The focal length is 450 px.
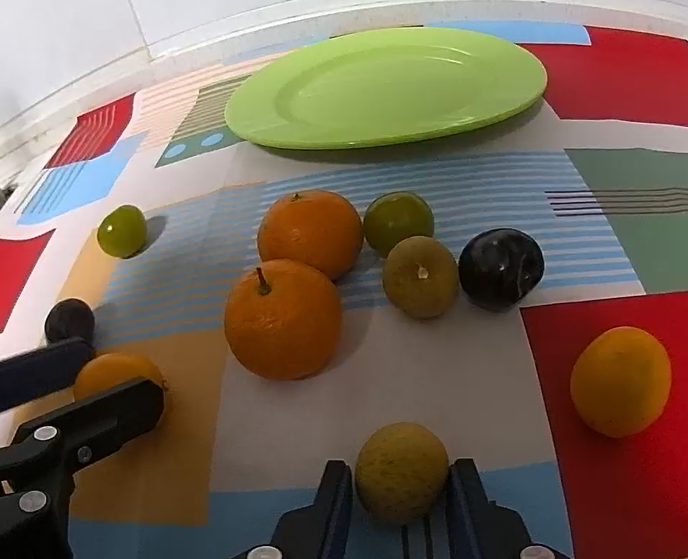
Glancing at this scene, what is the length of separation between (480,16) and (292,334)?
36.9 centimetres

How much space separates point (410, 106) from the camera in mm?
264

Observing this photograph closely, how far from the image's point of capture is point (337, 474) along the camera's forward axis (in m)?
0.104

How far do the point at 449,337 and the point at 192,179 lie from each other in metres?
0.196

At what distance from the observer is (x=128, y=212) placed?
8.51 inches

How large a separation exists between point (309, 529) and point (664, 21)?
513 mm

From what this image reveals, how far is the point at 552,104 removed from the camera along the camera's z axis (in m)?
0.255

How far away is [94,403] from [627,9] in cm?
50.5

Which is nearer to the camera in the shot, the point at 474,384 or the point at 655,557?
the point at 655,557

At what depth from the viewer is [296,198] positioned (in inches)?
6.52

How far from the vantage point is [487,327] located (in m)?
0.150

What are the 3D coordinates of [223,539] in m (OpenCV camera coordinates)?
(-0.040, 0.078, 0.116)

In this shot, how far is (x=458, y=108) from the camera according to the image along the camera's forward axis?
24.9 cm

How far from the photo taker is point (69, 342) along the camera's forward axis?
14.6cm

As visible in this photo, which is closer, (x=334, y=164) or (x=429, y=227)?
(x=429, y=227)

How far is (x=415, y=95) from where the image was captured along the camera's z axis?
0.902 ft

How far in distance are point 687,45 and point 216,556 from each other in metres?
0.546

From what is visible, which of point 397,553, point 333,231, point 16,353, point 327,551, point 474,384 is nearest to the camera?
point 327,551

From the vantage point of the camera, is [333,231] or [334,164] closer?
[333,231]

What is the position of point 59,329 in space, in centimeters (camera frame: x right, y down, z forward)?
(-13.0, 1.7, 17.1)

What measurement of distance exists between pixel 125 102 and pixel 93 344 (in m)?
0.321

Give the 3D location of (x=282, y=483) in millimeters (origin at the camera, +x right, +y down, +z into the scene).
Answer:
(-20, 62, 126)

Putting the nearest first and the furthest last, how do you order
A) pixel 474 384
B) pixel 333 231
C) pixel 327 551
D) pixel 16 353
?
pixel 327 551 → pixel 474 384 → pixel 333 231 → pixel 16 353
